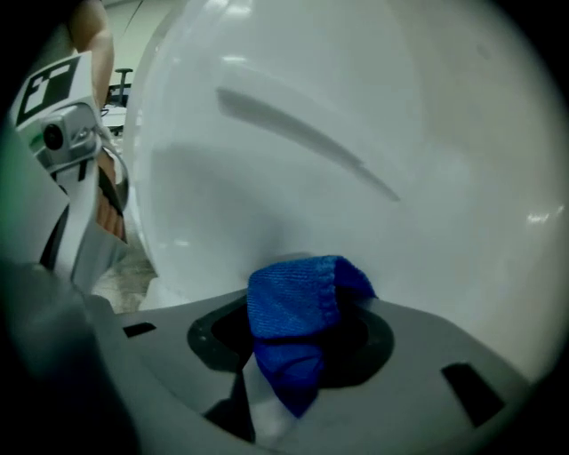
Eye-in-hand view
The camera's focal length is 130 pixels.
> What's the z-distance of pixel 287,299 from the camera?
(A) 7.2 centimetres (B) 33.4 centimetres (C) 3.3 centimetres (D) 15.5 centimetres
(A) 7.2 centimetres
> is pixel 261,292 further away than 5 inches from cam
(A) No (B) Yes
(A) No
